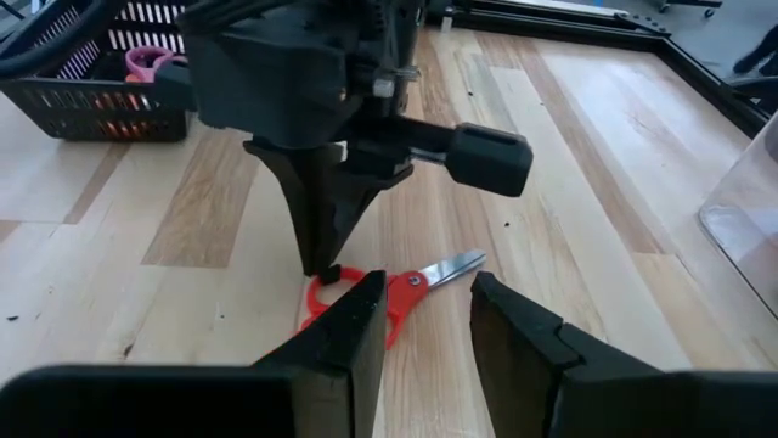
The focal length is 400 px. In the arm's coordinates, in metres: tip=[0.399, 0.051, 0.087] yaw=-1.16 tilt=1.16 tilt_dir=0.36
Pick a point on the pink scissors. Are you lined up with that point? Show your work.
Pink scissors: at (147, 56)
Going straight down, the gripper lands at: (385, 418)
Gap right in the image ~ -0.223 m
Gap up in the image ~ 0.291 m
Image right, in the arm's axes = (cos(yaw), sin(yaw)) = (cos(-1.16), sin(-1.16)) = (0.399, -0.917)
Image up, in the arm's axes = (-sin(yaw), cos(yaw)) = (0.917, 0.399)
Move = gap right * image right + gap up * image up = -0.223 * (0.399, -0.917) + 0.291 * (0.917, 0.399) = (0.178, 0.321) m
Goal = tip + move = (0.399, 0.051) + (0.178, 0.321) = (0.577, 0.372) m
Length of the move = sqrt(0.178**2 + 0.321**2) = 0.367 m
Lined up (within 0.02 m)? 0.367 >= 0.02, so no
